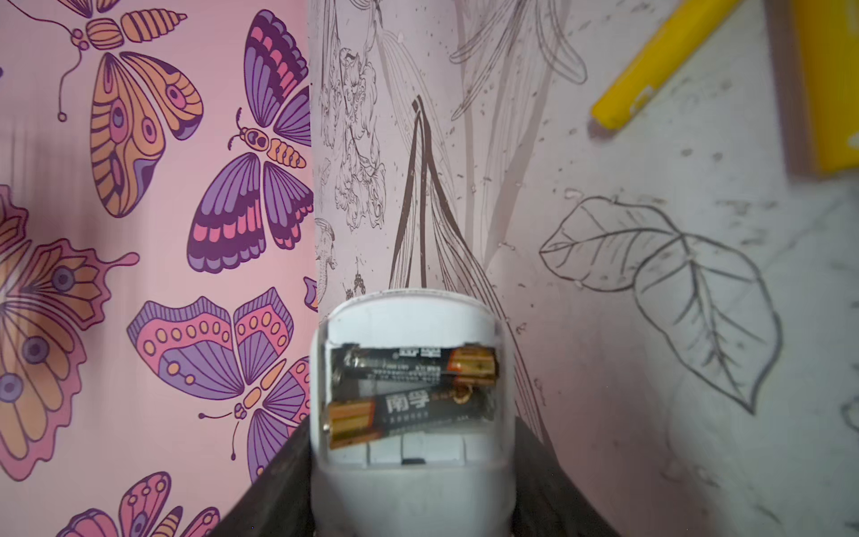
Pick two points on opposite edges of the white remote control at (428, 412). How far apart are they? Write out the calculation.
Actual size ≈ 5.5 cm
Edges: (310, 412), (513, 412)
Apparent size = 513 − 310 = 203 px
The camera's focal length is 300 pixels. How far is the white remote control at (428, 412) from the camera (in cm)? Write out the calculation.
Distance from the camera = focal length × actual size / apparent size = 300 × 5.5 / 203 = 8.1 cm
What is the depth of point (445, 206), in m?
0.168
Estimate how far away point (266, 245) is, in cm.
43.0
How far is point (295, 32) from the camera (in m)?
0.481
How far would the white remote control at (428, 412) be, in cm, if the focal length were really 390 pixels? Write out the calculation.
Distance from the camera = focal length × actual size / apparent size = 390 × 5.5 / 203 = 10.6 cm
